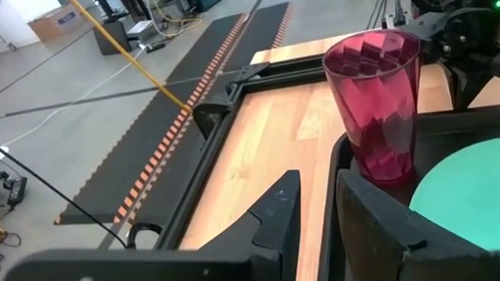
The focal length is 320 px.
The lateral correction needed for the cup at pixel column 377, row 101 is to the right.
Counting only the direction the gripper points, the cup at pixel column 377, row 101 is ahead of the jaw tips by 18.9 cm.
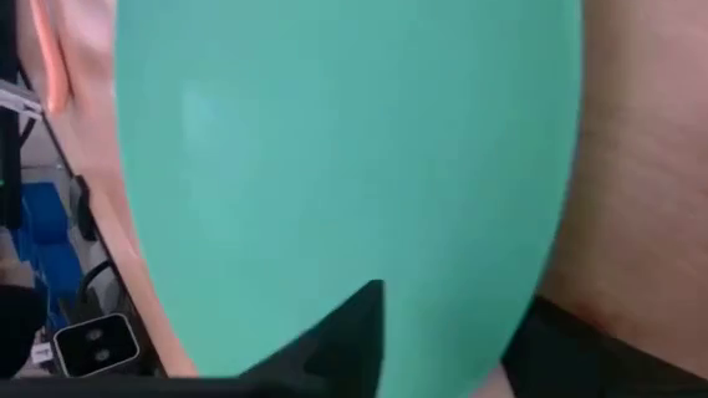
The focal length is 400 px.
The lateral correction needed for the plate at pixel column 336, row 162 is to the left.
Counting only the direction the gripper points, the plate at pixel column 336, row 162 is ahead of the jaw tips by 2.6 cm.
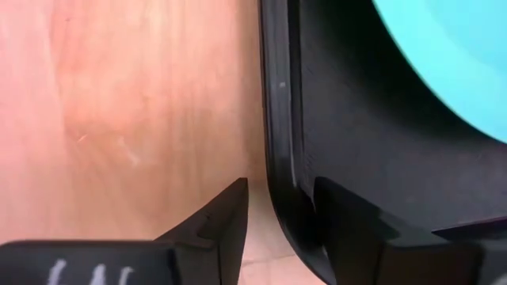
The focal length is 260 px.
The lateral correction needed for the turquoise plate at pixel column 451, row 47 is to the right.
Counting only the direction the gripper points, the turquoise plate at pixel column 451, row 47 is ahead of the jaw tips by 1.5 cm.
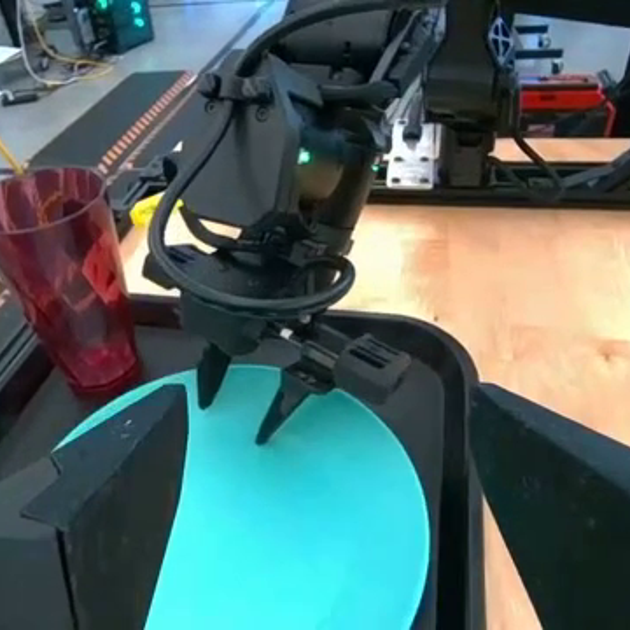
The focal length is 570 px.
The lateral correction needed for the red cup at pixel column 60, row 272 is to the left.
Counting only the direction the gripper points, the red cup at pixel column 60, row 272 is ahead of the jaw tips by 25.7 cm.
